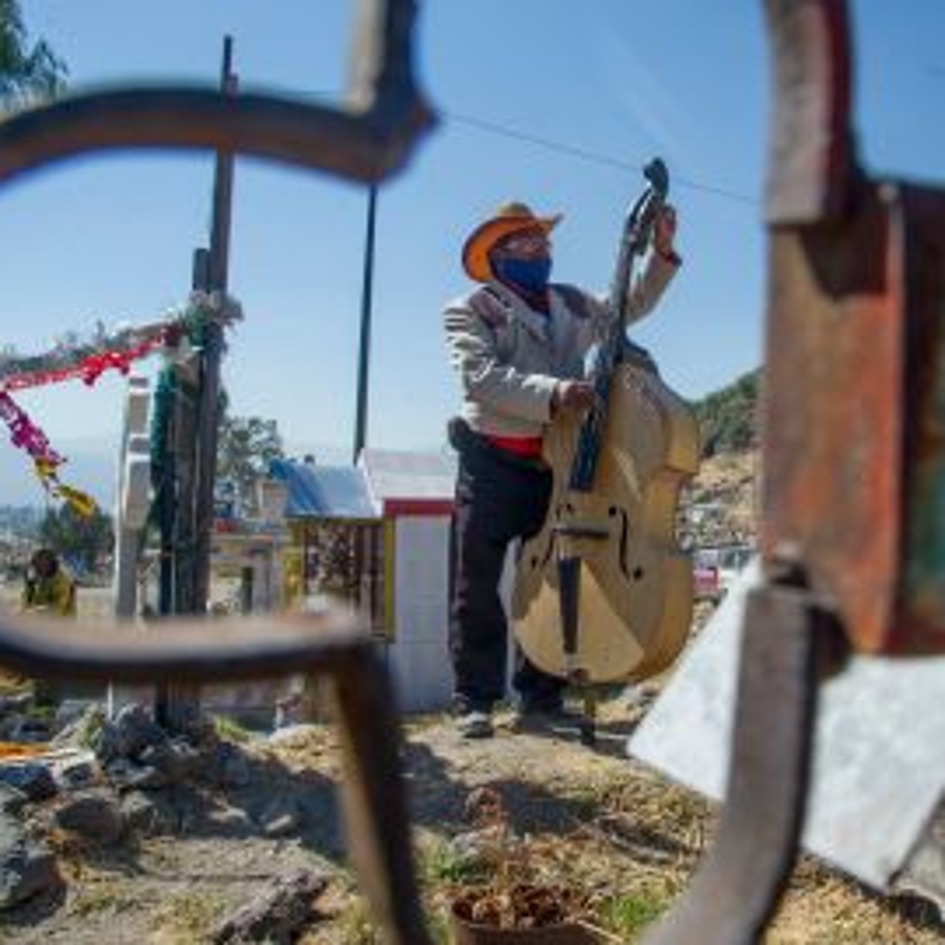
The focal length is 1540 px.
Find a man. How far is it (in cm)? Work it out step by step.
Pixel: (509, 428)
Endpoints: (467, 736), (551, 218)
Size in pixels = √((551 − 467)² + (736 − 218)²) = 525 px
Real size ≈ 165.8 cm
Distance from the camera = focal length × real size ÷ size in pixels = 1540 × 165.8 ÷ 525 = 486.3 cm
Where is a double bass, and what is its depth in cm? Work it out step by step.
Pixel: (614, 509)
Endpoints: (593, 677), (656, 159)
Size in pixels = √((656 − 593)² + (677 − 159)²) = 522 px
Real size ≈ 157.1 cm
Distance from the camera = focal length × real size ÷ size in pixels = 1540 × 157.1 ÷ 522 = 463.5 cm
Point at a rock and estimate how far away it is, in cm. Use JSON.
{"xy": [1, 866], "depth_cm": 381.0}
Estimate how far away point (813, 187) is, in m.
1.686
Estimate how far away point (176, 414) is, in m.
5.103
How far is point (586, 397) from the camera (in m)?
4.630
